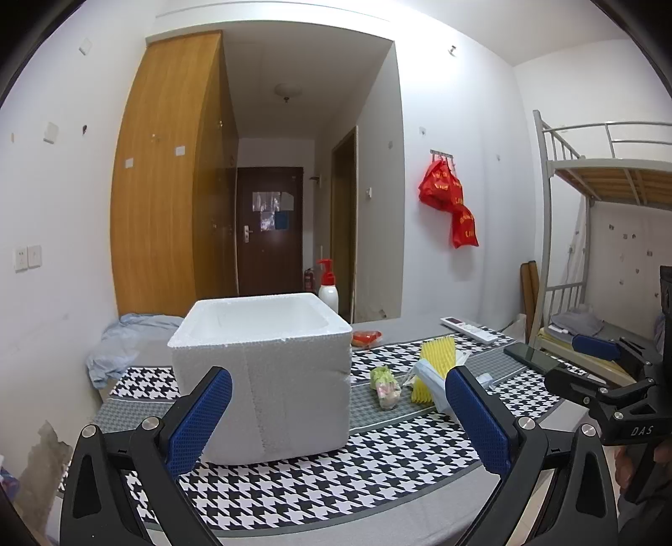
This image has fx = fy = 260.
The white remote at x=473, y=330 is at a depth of 606 mm.
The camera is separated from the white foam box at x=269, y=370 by 223 mm.
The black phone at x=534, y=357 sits 441 mm from the camera.
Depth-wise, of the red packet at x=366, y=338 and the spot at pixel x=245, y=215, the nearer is the red packet at x=366, y=338.
